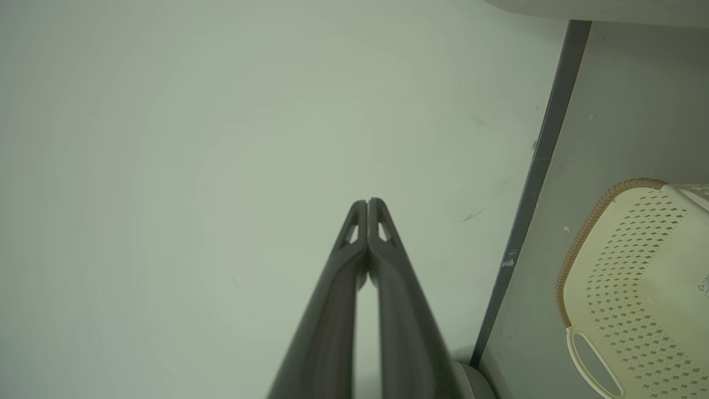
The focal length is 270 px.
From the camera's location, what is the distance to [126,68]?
0.409 metres

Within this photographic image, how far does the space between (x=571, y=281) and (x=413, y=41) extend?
1.573ft

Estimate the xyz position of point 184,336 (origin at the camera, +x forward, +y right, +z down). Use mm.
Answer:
(702, -458, 372)

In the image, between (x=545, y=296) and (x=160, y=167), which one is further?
(x=545, y=296)

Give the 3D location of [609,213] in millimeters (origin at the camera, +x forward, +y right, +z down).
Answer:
(363, 348, 22)

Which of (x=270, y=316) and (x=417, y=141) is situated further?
(x=270, y=316)

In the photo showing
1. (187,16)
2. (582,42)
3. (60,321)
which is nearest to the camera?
(187,16)

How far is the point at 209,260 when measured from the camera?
609mm

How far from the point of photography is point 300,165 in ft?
1.761

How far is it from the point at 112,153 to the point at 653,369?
0.902 metres

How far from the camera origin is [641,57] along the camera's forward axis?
0.378m

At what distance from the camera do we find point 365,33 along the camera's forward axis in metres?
0.440

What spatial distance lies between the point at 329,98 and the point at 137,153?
0.359 meters

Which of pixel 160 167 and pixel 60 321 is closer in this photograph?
pixel 160 167

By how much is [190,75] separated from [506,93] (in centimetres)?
57.7

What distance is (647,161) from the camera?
39.2 centimetres

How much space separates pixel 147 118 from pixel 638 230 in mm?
798

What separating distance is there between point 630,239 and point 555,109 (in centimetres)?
29.2

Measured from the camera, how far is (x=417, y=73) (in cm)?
49.1

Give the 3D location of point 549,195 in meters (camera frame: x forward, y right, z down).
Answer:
(0.612, 0.440, -0.002)

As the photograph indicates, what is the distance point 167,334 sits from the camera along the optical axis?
689 millimetres

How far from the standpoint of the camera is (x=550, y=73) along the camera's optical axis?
1.720ft

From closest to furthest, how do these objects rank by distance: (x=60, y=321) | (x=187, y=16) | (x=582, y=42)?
(x=187, y=16), (x=582, y=42), (x=60, y=321)
